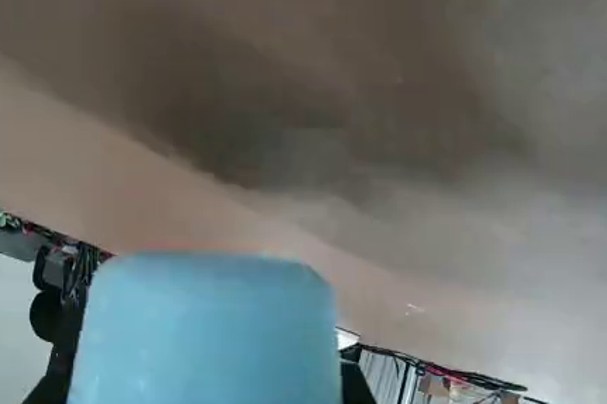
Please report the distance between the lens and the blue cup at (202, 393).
98 millimeters.
